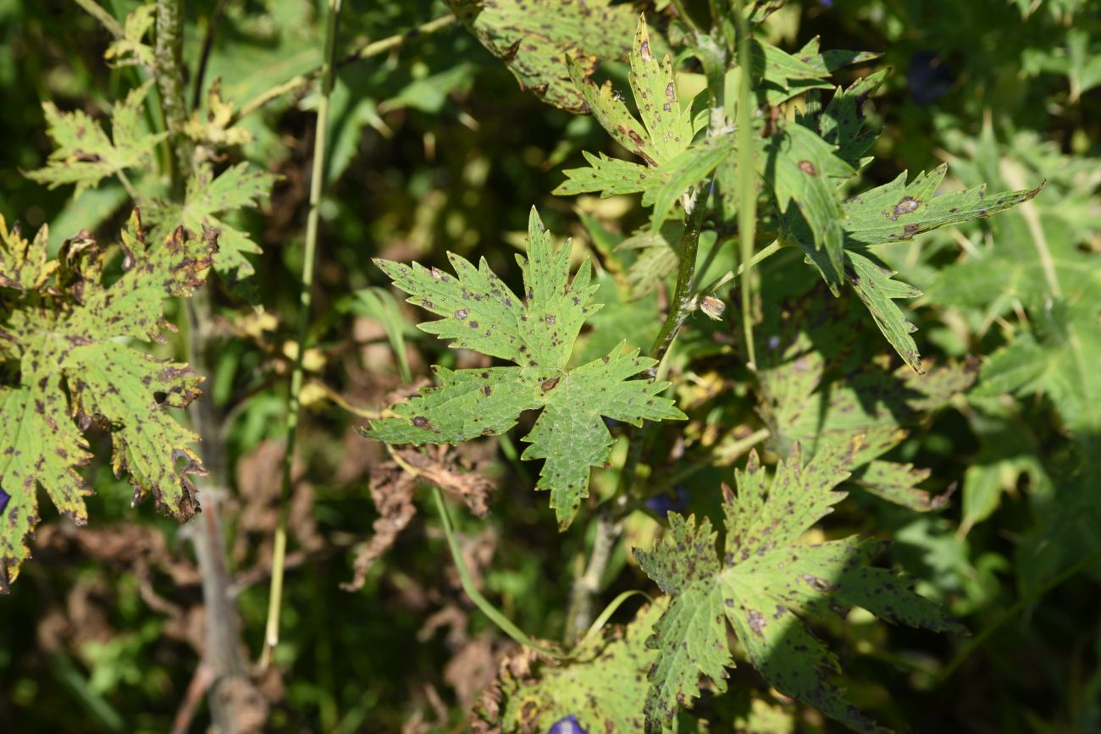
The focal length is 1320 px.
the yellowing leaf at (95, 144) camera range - 42 centimetres.
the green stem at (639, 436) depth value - 41 centimetres.
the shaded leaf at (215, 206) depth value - 41 centimetres.
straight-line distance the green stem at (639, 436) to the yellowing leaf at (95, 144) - 20 centimetres.
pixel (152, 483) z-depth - 38 centimetres.
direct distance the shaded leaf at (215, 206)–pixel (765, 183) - 17 centimetres.
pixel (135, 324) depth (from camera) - 38 centimetres.
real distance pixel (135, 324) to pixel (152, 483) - 5 centimetres.
